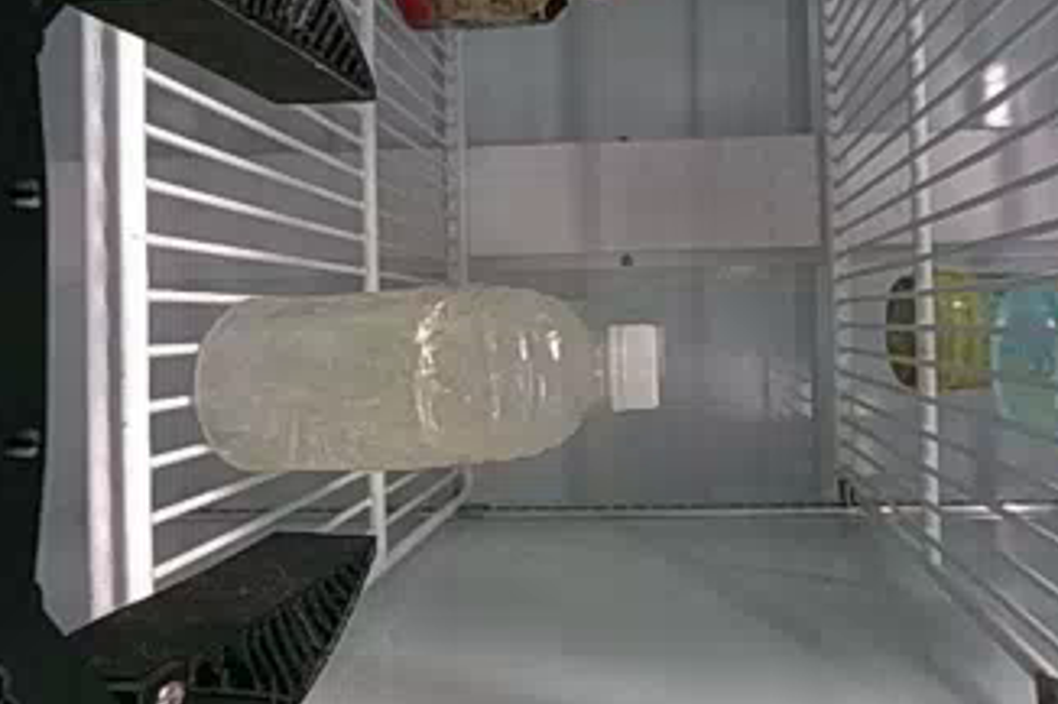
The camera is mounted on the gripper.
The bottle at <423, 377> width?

About 2.3 inches

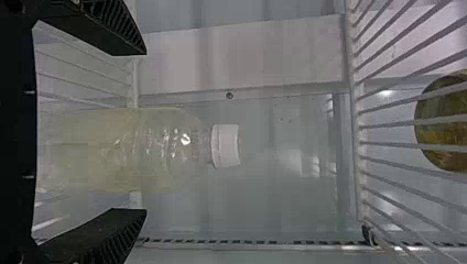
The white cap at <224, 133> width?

About 0.7 inches

